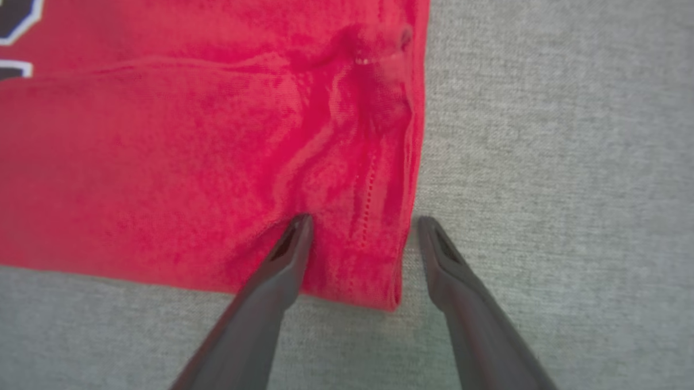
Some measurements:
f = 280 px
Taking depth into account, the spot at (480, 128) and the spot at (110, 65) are 13cm apart.
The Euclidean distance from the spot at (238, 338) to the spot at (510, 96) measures 11cm.
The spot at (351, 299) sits 10cm from the camera.
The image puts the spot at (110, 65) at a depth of 10cm.
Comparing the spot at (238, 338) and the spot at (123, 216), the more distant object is the spot at (123, 216).
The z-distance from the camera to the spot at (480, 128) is 9cm.
